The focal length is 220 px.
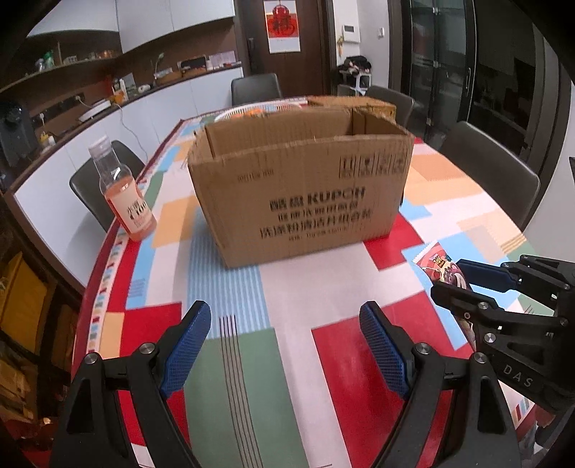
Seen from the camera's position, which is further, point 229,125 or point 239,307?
point 229,125

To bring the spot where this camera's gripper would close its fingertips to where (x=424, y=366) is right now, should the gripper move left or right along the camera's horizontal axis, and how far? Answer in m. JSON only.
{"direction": "right", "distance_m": 0.051}

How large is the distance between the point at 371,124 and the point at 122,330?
0.445m

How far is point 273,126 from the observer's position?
11.24 inches

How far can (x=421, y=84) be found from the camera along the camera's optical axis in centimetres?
116.9

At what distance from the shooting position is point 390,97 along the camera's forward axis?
69.6 centimetres

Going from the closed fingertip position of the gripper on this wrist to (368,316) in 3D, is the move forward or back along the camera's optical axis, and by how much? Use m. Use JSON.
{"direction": "back", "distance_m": 0.024}

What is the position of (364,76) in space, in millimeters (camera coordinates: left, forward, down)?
(-783, 1596, -1646)

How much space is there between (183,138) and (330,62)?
1.981 m

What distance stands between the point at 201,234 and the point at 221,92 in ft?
5.930

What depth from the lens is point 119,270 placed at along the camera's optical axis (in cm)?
29.4

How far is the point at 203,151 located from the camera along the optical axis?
23.9 centimetres

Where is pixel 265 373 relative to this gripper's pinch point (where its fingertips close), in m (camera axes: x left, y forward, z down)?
(0.019, 0.062, 0.092)

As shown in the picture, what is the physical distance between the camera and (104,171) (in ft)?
0.800

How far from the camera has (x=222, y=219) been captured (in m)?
0.214

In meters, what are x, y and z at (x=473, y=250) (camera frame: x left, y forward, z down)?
(-0.307, 0.262, 0.008)

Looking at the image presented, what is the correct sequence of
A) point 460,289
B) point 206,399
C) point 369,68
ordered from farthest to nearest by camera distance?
point 369,68
point 206,399
point 460,289

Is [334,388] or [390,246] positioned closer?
[334,388]

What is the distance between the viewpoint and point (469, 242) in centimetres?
27.3

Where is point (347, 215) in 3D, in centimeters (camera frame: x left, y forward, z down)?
(-7.1, 24.5, -3.4)

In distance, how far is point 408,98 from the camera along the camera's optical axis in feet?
1.984

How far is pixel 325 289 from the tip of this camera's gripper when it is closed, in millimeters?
131

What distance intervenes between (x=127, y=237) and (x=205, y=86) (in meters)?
1.769

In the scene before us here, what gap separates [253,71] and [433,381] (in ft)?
8.379

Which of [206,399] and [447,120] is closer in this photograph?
[206,399]

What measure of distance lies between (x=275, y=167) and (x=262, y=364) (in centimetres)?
18.9

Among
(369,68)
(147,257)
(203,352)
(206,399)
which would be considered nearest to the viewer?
(206,399)
